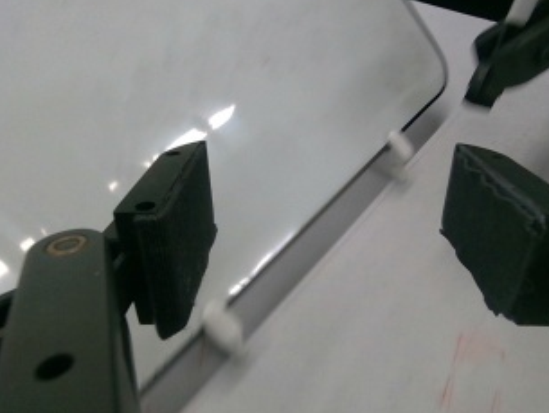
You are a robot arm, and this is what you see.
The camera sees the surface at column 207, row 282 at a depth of 19.6 cm.
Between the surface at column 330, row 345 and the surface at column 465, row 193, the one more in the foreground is the surface at column 465, row 193.
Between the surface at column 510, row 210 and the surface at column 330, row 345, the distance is 15.3 cm.
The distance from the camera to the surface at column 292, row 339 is 21.5 cm.
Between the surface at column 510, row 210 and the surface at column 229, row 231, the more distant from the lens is the surface at column 229, row 231.
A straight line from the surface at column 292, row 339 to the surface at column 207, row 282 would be 5.9 cm long.
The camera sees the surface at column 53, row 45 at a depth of 18.9 cm.
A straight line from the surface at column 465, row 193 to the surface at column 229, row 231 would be 13.3 cm long.
